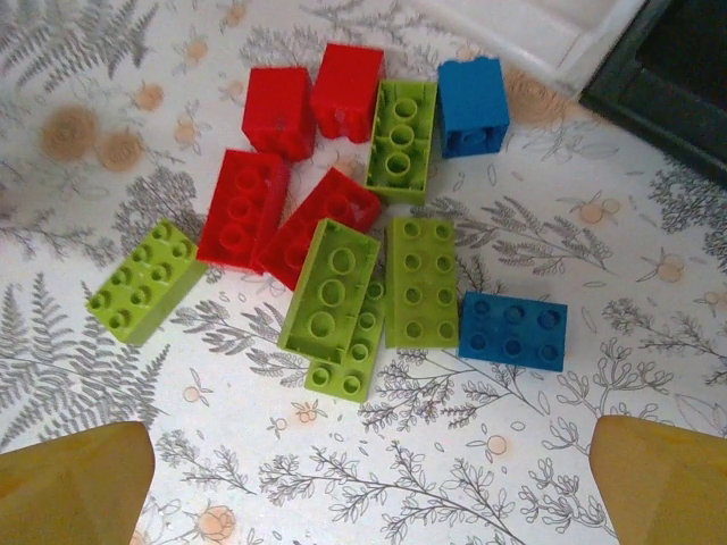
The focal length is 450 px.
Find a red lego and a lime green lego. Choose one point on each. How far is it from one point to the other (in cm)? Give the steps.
Red lego: at (352, 70), depth ~ 23.3 cm
Lime green lego: at (160, 271), depth ~ 23.2 cm
Difference in the image plane ~ 14.6 cm
Depth difference = 23.3 - 23.2 = 0.1 cm
Distance = sqrt(difference in the image plane**2 + depth difference**2) = sqrt(14.6**2 + 0.1**2) = 14.6 cm
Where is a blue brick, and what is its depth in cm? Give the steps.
Pixel: (506, 329)
Opposite edges: (462, 324), (565, 338)
Size in the image = sqrt((565 - 462)**2 + (338 - 324)**2) = 104 px
Actual size ~ 4.8 cm
Depth = focal length * actual size / size in the image = 450 * 4.8 / 104 = 20.8 cm
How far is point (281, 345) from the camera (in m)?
0.197
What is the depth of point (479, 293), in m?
0.213
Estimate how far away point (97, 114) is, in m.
0.284
